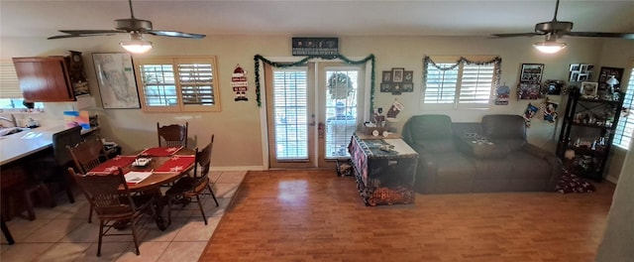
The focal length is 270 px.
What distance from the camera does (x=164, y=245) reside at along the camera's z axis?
278 centimetres

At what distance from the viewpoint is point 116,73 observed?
13.7 feet

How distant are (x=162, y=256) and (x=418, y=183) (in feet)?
10.8

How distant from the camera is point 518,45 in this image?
14.1 ft

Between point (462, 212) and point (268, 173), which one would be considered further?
point (268, 173)

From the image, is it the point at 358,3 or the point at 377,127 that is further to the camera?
the point at 377,127

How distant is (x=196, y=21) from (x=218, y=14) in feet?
1.42

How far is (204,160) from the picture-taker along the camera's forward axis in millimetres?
3039

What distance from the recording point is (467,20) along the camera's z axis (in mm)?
3473

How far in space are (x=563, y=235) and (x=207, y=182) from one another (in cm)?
408

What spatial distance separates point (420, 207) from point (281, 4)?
301 cm

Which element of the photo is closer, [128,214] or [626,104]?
[128,214]

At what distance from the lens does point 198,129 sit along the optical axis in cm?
448

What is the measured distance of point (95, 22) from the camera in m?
3.41

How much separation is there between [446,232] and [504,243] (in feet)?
1.83

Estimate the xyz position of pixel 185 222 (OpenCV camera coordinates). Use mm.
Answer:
(-1549, 1081, 3162)

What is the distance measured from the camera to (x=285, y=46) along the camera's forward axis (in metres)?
4.17

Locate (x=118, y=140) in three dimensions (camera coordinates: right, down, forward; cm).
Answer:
(-334, 16, 450)

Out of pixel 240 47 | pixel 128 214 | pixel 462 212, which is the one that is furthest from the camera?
pixel 240 47

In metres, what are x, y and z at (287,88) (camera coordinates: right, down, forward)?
(-0.48, -0.69, 4.37)

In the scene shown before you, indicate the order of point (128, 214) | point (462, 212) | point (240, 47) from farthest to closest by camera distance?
point (240, 47), point (462, 212), point (128, 214)

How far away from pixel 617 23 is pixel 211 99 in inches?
233

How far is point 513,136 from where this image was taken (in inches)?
175
